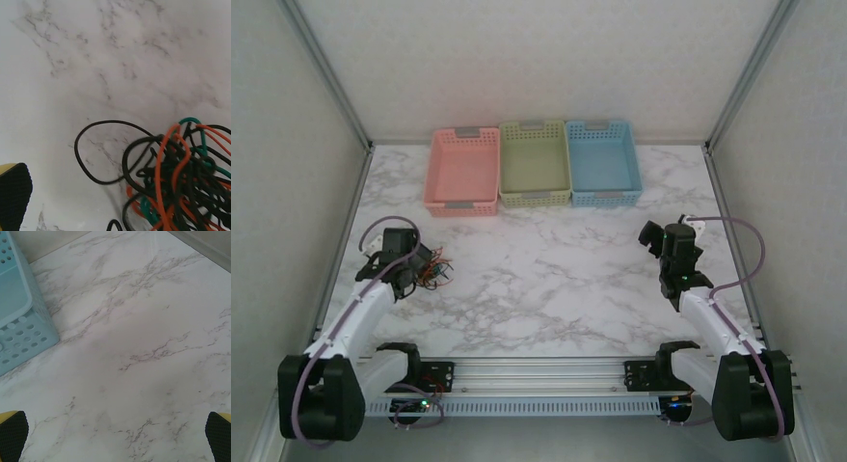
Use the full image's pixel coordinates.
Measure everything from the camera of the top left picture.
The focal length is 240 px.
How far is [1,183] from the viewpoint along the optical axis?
0.08 meters

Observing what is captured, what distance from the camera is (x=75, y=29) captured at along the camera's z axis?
0.535ft

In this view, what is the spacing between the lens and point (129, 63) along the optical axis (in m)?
0.17

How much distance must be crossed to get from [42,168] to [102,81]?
69mm

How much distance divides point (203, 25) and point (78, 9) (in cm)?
9.4

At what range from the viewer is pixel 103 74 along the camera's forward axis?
16.4 cm

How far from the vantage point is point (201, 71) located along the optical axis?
6.74 inches

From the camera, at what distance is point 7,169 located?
0.09 m

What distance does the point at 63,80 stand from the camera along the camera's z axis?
0.528 feet

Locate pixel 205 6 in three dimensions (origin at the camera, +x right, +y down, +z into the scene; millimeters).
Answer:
(71, -85, 174)

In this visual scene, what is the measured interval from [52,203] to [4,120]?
61mm

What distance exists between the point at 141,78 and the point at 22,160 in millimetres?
94

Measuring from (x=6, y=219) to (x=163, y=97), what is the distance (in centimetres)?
11.9

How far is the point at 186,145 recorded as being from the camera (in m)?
0.13

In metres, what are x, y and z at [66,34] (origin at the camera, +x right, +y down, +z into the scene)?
(-0.033, -0.055, 0.162)

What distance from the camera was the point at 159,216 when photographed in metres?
0.15

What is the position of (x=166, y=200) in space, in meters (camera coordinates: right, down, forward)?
(0.028, 0.048, 0.131)
